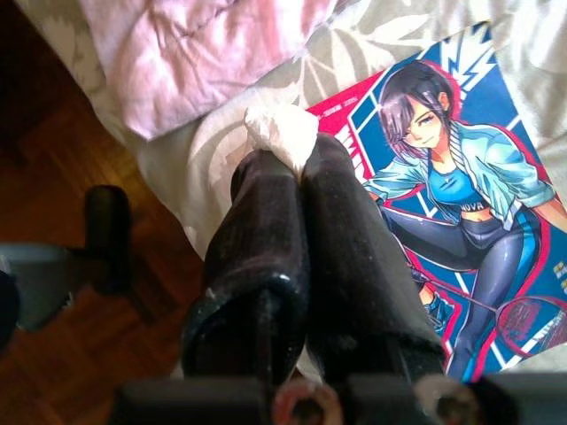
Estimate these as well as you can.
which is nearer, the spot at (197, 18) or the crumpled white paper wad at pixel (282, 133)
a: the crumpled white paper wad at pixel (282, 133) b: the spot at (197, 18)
a
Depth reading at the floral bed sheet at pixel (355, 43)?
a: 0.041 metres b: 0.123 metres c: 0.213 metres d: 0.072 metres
c
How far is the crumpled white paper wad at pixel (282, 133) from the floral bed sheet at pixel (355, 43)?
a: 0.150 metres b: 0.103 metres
a
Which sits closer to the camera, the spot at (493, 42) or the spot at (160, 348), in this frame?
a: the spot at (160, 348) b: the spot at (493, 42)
b
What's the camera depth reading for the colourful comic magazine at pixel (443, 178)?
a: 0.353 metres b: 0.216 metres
b
